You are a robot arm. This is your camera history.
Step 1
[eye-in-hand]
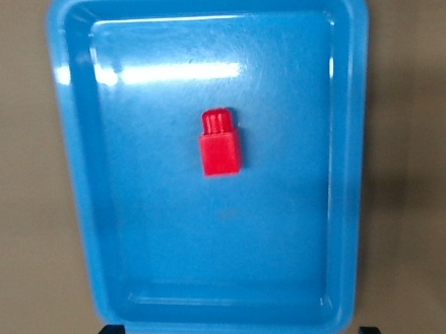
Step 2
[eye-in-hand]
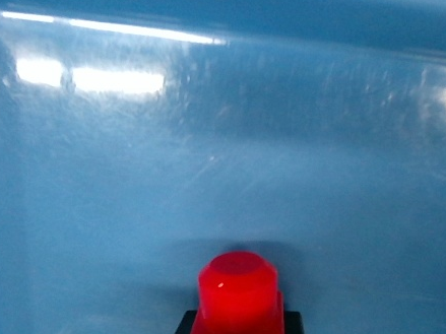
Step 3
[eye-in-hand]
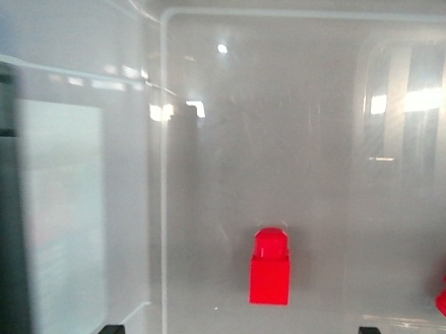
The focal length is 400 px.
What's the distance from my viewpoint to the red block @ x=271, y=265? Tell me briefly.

About 28.6 cm from the camera.

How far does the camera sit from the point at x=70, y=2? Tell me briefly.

About 26.4 cm from the camera.

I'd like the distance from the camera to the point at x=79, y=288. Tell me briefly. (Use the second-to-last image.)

Looks like 16.0 cm.

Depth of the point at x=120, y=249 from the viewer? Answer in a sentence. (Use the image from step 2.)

I'd estimate 15.5 cm.

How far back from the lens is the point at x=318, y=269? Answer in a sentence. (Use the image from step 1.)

It's roughly 37.9 cm from the lens.

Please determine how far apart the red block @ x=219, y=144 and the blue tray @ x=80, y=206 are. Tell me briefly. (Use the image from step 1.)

Close to 15.0 cm.

